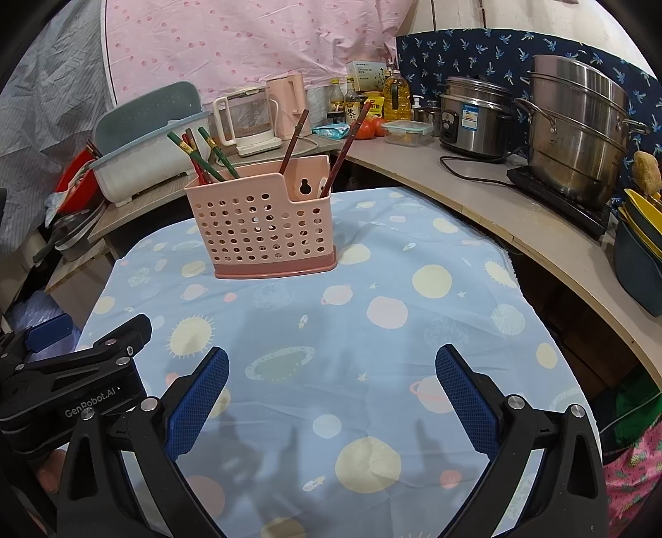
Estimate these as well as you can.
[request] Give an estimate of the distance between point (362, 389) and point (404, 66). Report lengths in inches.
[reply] approx 54.7 inches
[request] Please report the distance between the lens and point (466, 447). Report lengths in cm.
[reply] The depth is 16.3 centimetres.
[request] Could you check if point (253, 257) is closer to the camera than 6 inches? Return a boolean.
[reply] False
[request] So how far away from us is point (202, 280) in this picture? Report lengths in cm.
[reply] Close to 35.7 centimetres.
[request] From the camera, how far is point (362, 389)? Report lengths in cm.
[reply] 22.1 centimetres from the camera.
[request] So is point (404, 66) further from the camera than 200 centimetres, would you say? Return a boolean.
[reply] False
